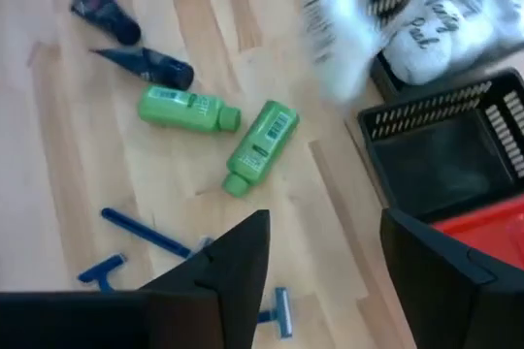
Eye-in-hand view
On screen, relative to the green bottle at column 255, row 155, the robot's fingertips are lower.
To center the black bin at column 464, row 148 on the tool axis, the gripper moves 15.2 centimetres to the right and 3.3 centimetres down.
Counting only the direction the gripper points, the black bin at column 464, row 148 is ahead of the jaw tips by 21.0 centimetres.
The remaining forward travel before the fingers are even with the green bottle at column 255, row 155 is 18.2 centimetres.
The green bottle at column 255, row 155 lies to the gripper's left.
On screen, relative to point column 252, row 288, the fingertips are higher.
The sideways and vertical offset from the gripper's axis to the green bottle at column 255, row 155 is 5.4 centimetres to the left and 3.1 centimetres down.
